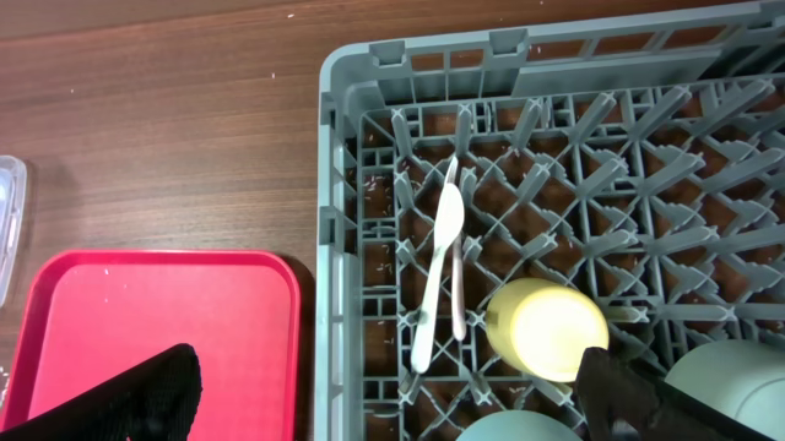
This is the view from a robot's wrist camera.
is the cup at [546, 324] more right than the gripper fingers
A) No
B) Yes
B) Yes
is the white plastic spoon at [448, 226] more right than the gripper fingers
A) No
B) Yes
B) Yes
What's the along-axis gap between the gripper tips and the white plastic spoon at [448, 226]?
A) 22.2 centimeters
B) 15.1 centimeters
A) 22.2 centimeters
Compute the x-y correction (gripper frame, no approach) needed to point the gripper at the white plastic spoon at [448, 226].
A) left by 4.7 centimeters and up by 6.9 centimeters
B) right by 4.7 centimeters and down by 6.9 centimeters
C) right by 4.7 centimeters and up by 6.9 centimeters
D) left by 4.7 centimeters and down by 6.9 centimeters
B) right by 4.7 centimeters and down by 6.9 centimeters
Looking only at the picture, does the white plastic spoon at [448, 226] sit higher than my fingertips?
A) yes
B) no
A) yes
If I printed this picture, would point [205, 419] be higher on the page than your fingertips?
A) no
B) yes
A) no
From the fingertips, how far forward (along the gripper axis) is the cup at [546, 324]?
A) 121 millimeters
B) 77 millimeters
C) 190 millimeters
A) 121 millimeters
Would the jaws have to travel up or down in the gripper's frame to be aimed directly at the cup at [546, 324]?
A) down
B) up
A) down
